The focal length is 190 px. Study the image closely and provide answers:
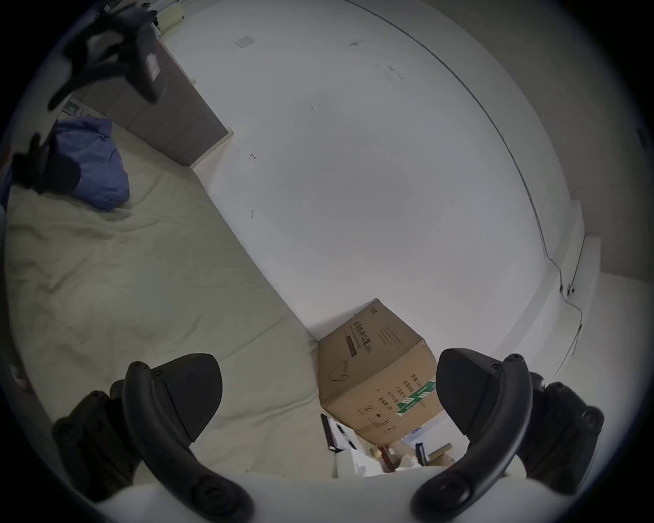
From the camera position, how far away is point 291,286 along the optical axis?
1.189 metres

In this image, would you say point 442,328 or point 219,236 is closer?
point 219,236

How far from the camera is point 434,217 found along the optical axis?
122.2cm

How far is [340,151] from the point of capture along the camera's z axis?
1.137 m

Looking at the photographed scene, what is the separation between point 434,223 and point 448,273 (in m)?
0.391

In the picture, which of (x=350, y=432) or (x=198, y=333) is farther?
(x=350, y=432)

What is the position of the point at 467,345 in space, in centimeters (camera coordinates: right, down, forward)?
(127.0, 75.2, 134.5)

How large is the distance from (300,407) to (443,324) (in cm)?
126.7

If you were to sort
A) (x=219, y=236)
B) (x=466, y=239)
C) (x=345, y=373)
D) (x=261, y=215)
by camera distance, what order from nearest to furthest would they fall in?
(x=345, y=373) < (x=219, y=236) < (x=261, y=215) < (x=466, y=239)

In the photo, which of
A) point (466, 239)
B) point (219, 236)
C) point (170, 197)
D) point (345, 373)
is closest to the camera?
point (170, 197)

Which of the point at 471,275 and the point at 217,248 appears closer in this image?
the point at 217,248

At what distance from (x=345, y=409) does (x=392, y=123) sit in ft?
5.749

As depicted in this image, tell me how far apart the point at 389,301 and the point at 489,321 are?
115.3cm

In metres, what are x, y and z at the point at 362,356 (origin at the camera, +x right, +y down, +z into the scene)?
(0.161, 0.432, 0.807)

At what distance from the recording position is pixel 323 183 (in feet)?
3.776

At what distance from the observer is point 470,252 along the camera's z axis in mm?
1267

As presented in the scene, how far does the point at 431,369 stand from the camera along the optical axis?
66.3 cm

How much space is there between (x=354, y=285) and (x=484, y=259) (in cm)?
116.3

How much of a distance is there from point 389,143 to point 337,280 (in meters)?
1.025

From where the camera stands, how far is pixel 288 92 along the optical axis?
3.439ft

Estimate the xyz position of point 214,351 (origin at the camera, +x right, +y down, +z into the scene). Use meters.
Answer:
(-0.277, 0.221, 0.392)

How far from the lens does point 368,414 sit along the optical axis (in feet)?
2.156

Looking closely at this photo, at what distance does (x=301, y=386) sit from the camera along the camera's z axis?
0.628 m
